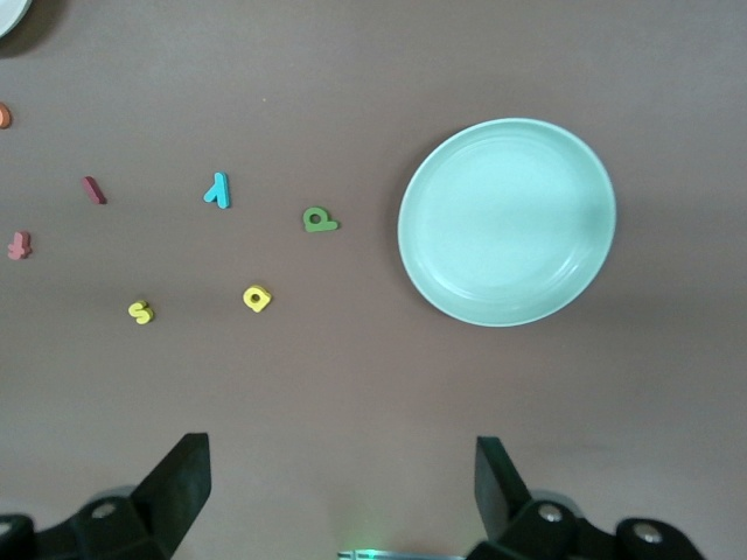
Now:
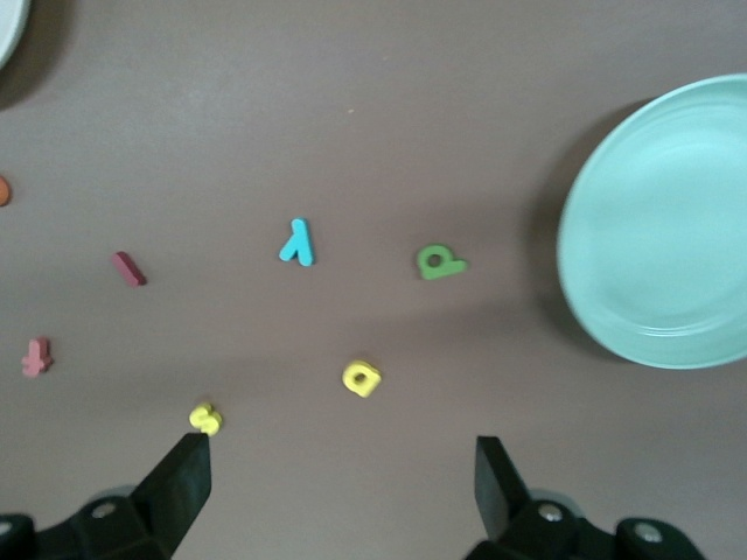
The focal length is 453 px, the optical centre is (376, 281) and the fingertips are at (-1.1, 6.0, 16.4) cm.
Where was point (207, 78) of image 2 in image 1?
[163, 59]
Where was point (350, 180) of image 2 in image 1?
[260, 150]
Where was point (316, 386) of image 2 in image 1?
[223, 300]
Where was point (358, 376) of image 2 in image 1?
[254, 296]
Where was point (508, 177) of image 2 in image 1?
[374, 166]
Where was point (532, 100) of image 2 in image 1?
[396, 112]
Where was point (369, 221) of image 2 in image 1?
[271, 182]
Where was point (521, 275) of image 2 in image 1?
[377, 240]
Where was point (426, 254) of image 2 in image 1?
[310, 213]
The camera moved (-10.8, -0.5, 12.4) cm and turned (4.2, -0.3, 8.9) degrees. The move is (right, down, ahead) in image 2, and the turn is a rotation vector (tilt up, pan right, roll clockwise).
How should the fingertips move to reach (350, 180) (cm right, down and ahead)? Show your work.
Match in image 1: (260, 150)
Lens distortion: small
With the camera's turn undone = (260, 150) rotated by (-4.2, 0.3, -8.9) degrees = (248, 204)
Shift in x = 248 − 350 = -102 px
Pixels from centre = 248 − 376 = -128 px
Depth = (focal length × move right − pixels from centre × move ahead) / shift = (453 × (-10.8) − (-128) × 12.4) / (-102) = (-4892.4 − (-1587.2)) / (-102) = -3305.2 / (-102) = 32.4 cm
Right of the camera = (x − centre x) × depth / focal length = (350 − 376) × 32.4 / 453 = -1.9 cm
Down from the camera = (y − centre y) × depth / focal length = (180 − 281) × 32.4 / 453 = -7.2 cm
From the fingertips = (right, down, depth) − fingertips = (-1.9, -7.2, 32.4) − (-1.1, 6.0, 16.4) = (-0.8, -13.2, 16.0) cm
Between the fingers? no
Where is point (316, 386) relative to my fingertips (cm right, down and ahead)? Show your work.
Match in image 1: (223, 300)
Lens distortion: small
With the camera's turn undone = (223, 300) rotated by (-4.2, 0.3, -8.9) degrees = (232, 357)
Shift in x = 232 − 316 = -84 px
Pixels from centre = 232 − 376 = -144 px
Depth = (focal length × move right − pixels from centre × move ahead) / shift = (453 × (-10.8) − (-144) × 12.4) / (-84) = (-4892.4 − (-1785.6)) / (-84) = -3106.8 / (-84) = 37.0 cm
Right of the camera = (x − centre x) × depth / focal length = (316 − 376) × 37.0 / 453 = -4.9 cm
Down from the camera = (y − centre y) × depth / focal length = (386 − 281) × 37.0 / 453 = 8.6 cm
From the fingertips = (right, down, depth) − fingertips = (-4.9, 8.6, 37.0) − (-1.1, 6.0, 16.4) = (-3.8, 2.6, 20.6) cm
Between the fingers? no
